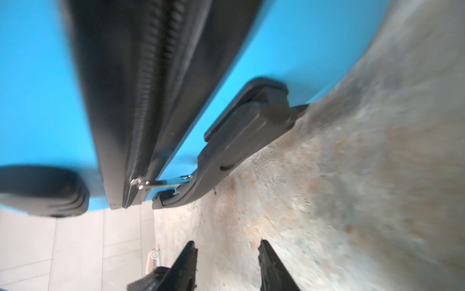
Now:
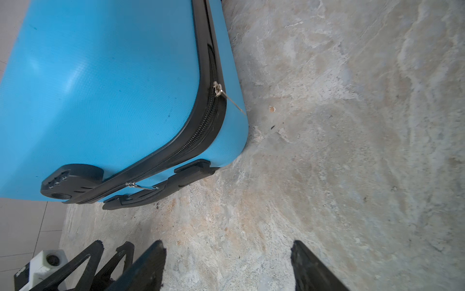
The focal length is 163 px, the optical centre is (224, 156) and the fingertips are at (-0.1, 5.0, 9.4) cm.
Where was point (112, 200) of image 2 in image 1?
[156, 198]
